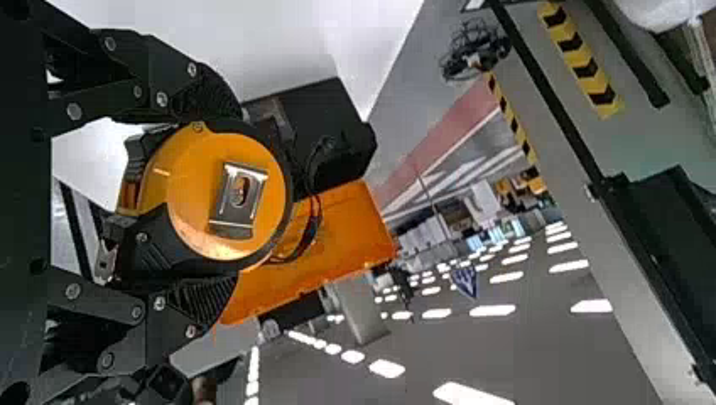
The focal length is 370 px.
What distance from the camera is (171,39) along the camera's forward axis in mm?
428

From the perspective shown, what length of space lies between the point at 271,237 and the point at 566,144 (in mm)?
2629

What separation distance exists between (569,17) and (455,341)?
4667 mm

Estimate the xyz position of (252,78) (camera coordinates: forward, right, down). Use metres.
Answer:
(0.555, -0.161, -0.187)

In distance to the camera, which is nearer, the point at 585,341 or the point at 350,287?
the point at 585,341

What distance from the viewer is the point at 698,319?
1.396 m

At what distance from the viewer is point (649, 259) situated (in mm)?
1405

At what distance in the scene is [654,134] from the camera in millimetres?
2041

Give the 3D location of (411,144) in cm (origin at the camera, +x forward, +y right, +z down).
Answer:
(401.1, 57.9, -62.1)

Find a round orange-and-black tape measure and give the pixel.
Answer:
(228, 193)

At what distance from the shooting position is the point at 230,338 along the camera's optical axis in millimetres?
1601

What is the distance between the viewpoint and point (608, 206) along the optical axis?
1.468 metres

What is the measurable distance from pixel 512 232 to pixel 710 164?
9056mm

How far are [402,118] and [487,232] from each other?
8.432 metres

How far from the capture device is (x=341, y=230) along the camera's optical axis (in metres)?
0.774

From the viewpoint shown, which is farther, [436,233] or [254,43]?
[436,233]

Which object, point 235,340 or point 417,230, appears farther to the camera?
point 417,230

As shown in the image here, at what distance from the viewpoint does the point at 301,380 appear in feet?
21.130
